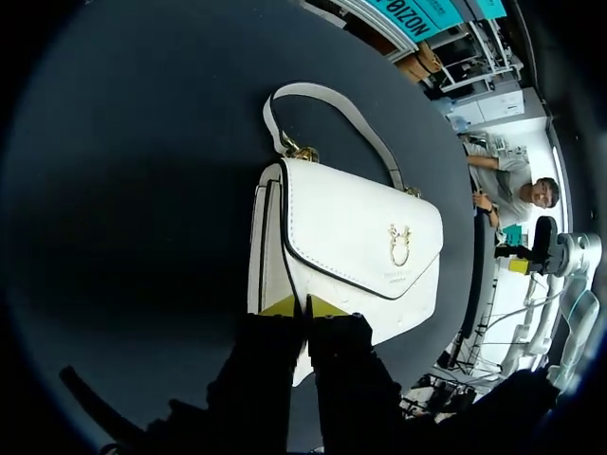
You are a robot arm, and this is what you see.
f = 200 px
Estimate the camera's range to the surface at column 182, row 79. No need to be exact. about 110 mm
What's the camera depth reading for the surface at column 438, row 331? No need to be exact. about 336 mm
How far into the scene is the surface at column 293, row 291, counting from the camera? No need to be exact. about 102 mm
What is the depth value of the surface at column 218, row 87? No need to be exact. about 127 mm
